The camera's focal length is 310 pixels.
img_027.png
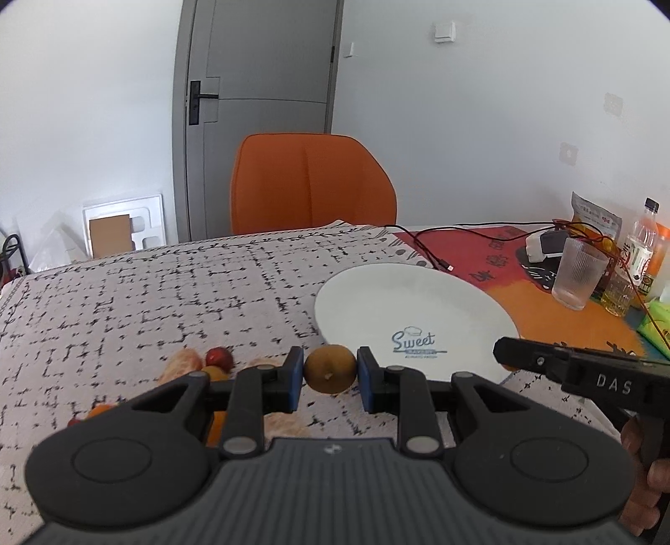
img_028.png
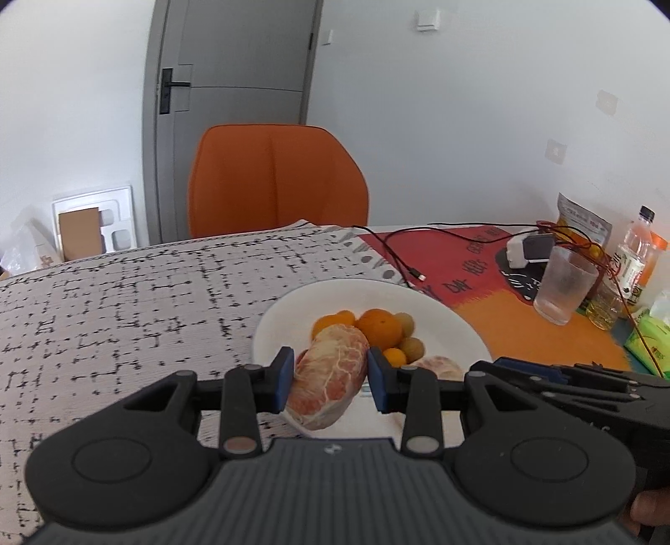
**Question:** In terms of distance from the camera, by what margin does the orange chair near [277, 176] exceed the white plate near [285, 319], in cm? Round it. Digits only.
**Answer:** 47

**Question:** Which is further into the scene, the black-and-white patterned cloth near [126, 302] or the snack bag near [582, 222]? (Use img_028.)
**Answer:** snack bag

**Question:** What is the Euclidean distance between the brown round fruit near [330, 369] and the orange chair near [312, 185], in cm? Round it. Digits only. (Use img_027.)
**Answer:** 74

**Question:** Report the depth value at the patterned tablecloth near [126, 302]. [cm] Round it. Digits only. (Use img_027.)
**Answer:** 31

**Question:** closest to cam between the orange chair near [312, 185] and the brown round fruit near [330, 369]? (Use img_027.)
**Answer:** brown round fruit

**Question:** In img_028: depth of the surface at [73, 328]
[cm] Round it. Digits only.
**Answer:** 24

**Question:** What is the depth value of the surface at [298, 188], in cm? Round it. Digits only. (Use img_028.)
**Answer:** 77

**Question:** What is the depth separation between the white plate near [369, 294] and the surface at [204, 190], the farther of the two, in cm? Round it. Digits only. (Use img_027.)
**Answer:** 117

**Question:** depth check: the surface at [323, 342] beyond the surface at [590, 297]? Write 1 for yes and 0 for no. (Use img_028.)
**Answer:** 0

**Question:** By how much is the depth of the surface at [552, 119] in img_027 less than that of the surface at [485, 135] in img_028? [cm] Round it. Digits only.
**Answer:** 14

